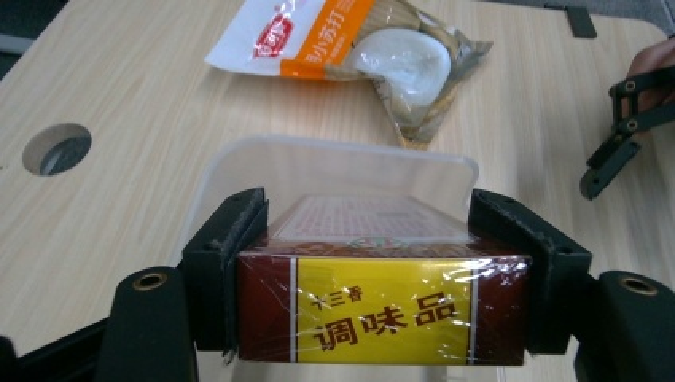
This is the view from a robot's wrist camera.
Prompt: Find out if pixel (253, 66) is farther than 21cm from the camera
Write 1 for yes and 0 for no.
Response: 1

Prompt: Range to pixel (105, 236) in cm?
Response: Approx. 23.7cm

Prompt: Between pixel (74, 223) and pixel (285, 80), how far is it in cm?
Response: Approx. 19.5cm

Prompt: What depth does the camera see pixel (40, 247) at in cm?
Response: Approx. 23.3cm

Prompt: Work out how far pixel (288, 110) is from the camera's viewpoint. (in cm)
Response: Approx. 28.9cm

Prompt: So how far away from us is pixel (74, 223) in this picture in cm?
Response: Approx. 24.1cm

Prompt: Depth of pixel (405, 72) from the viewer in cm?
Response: Approx. 27.8cm

